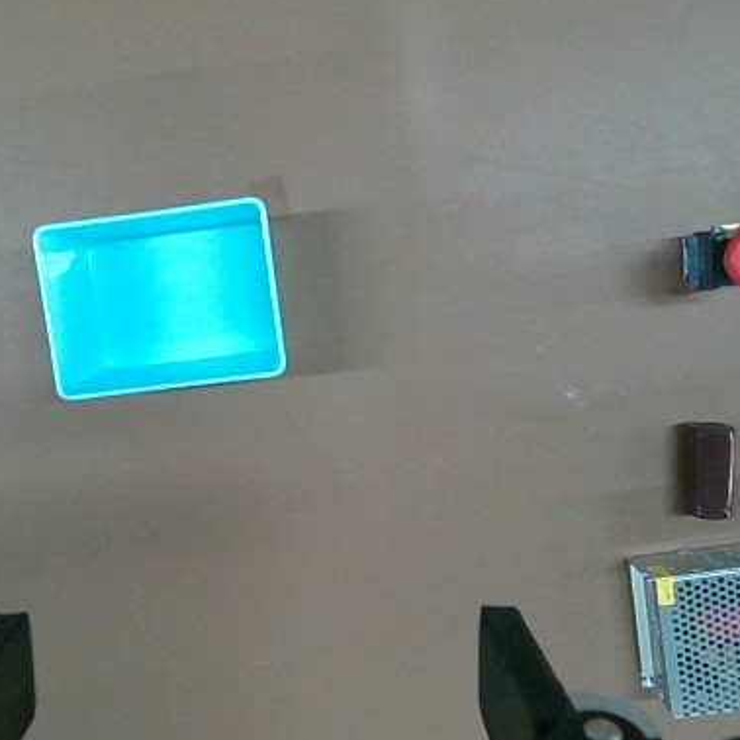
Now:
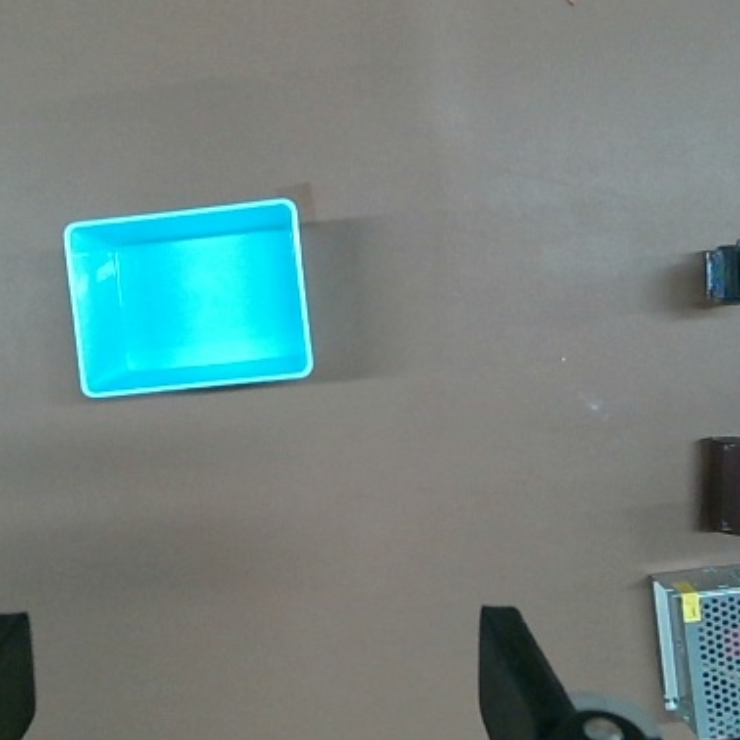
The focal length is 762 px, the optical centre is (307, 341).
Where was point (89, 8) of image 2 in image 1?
[52, 1]
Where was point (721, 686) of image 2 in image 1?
[694, 665]
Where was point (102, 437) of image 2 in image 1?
[82, 434]
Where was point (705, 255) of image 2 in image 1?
[681, 241]
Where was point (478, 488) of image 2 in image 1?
[456, 477]
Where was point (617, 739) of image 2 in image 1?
on the gripper
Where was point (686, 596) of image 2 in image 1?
[660, 580]
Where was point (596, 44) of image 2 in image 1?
[569, 27]
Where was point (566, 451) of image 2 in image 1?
[543, 439]
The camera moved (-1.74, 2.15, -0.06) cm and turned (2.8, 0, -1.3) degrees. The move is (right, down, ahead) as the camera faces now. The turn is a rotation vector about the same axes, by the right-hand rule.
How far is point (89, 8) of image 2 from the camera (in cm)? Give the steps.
Match in image 1: (52, 1)
Lens distortion: small
With the camera's turn undone = (52, 1) rotated by (-2.8, 0, 1.3) degrees = (64, 39)
Disparity in y = 39 - 8 = 31 px
Pixels from centre = 39 - 341 = -302 px
Depth = (focal length · move down - pixels from centre · move ahead) / disparity = (762 · 2.15 - (-302) · (-0.06)) / 31 = (1638.3 - 18.12) / 31 = 1620.18 / 31 = 52.3 cm
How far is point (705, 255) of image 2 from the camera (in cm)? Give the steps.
Match in image 1: (681, 241)
Lens distortion: small
With the camera's turn undone = (681, 241) rotated by (-2.8, 0, 1.3) degrees = (681, 287)
Disparity in y = 287 - 255 = 32 px
Pixels from centre = 287 - 341 = -54 px
Depth = (focal length · move down - pixels from centre · move ahead) / disparity = (762 · 2.15 - (-54) · (-0.06)) / 32 = (1638.3 - 3.24) / 32 = 1635.06 / 32 = 51.1 cm
